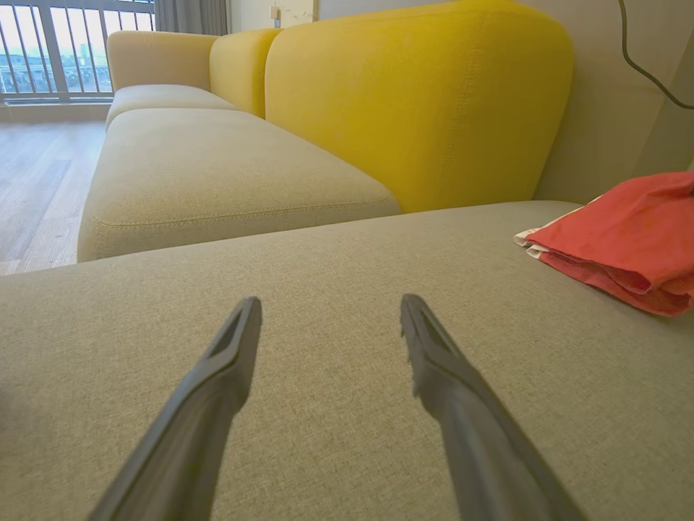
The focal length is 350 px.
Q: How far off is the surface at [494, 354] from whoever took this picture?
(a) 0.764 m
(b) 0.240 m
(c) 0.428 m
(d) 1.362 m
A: (b)
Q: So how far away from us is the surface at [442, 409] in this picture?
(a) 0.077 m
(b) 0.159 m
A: (a)
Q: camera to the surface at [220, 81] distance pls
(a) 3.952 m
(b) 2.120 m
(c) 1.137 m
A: (b)
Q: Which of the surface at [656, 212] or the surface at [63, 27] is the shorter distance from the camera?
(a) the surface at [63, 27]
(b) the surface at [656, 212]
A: (b)
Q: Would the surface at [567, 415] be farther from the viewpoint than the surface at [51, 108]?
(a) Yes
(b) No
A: (b)
